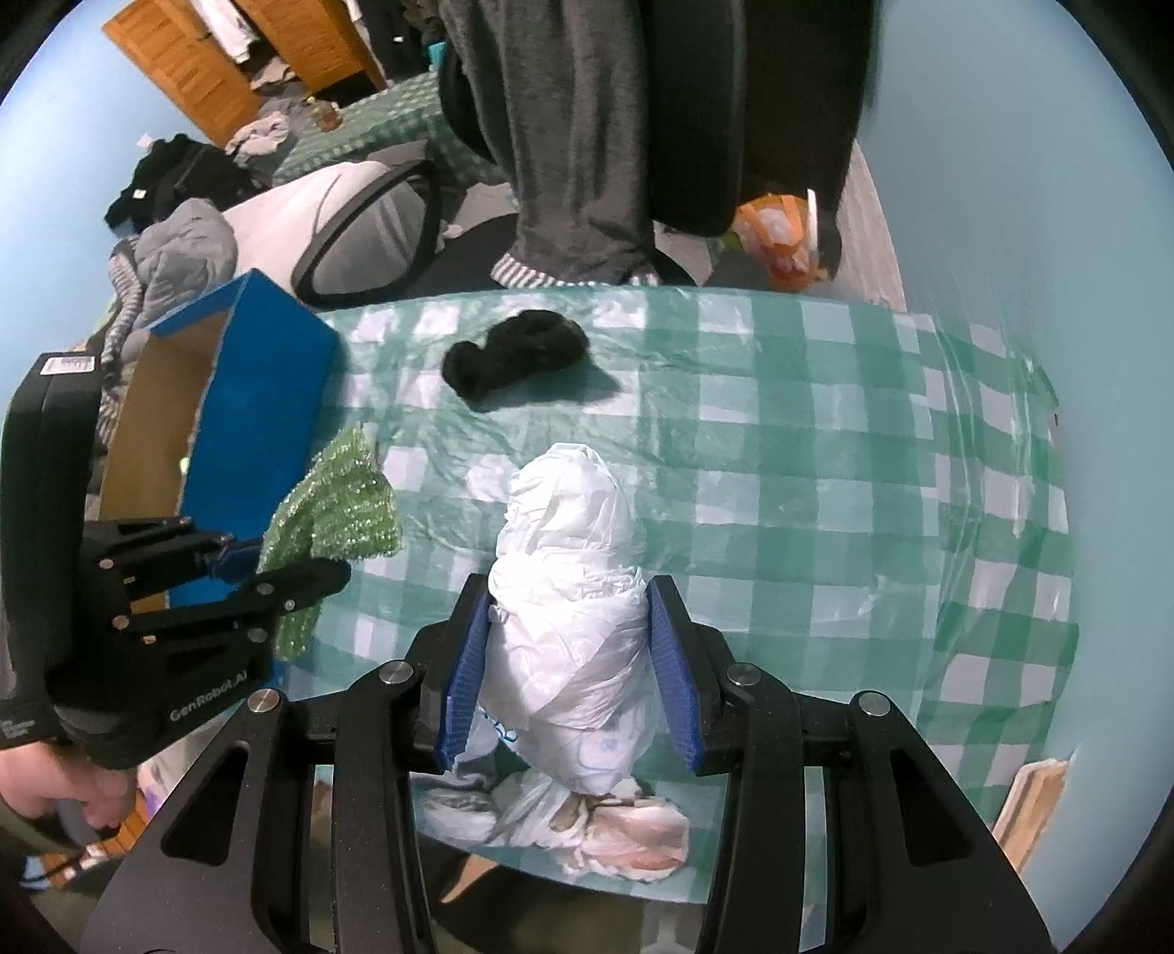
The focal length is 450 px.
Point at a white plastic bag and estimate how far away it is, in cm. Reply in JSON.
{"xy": [569, 684], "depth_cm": 9.6}
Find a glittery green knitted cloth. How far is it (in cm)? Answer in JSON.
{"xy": [340, 514], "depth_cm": 16.7}
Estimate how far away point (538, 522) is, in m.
0.111
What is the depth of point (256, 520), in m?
0.270
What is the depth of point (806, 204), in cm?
62.3
